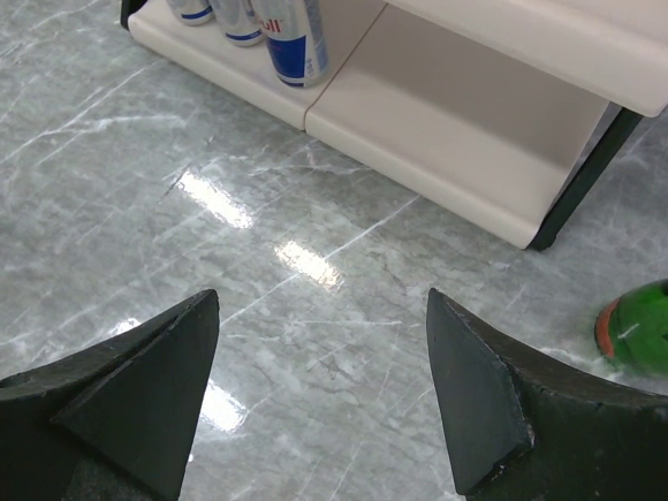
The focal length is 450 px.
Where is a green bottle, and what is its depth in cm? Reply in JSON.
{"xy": [645, 329], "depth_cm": 29.6}
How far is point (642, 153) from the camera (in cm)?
40.8
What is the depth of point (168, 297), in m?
0.413
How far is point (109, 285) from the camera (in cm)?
42.2
